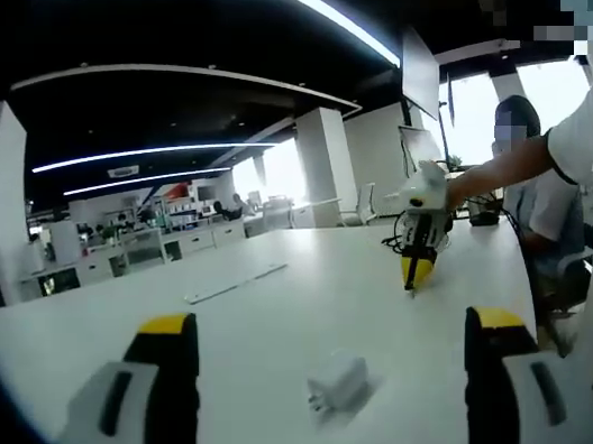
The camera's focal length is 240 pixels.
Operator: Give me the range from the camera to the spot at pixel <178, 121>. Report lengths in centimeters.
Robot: 384.0
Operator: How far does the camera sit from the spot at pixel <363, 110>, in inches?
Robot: 207.5
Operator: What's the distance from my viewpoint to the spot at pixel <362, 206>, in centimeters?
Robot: 328.0
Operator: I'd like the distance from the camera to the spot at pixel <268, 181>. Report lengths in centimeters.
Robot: 669.6
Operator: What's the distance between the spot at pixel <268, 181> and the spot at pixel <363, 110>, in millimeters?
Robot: 3243
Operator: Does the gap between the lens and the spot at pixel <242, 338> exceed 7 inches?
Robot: Yes.
